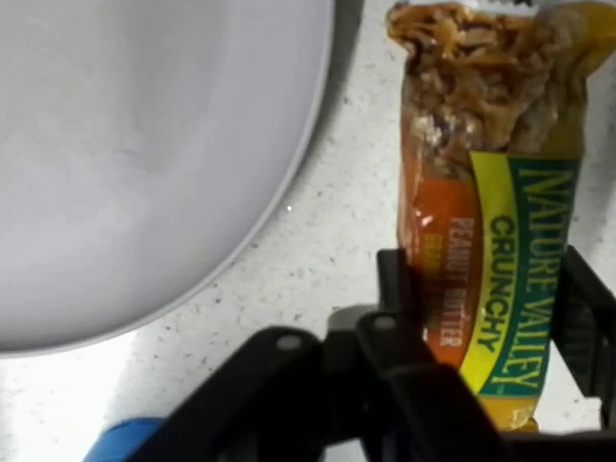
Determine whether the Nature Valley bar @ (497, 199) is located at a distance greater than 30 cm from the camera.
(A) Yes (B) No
(B) No

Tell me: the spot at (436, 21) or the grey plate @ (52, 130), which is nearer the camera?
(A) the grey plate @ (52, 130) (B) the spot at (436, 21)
(B) the spot at (436, 21)

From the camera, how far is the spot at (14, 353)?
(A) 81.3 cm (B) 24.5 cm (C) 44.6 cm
(B) 24.5 cm

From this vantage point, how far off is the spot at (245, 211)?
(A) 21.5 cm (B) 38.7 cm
(A) 21.5 cm

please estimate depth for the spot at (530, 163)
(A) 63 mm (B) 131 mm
(B) 131 mm

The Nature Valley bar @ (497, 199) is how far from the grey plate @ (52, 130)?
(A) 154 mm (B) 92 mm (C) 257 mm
(A) 154 mm

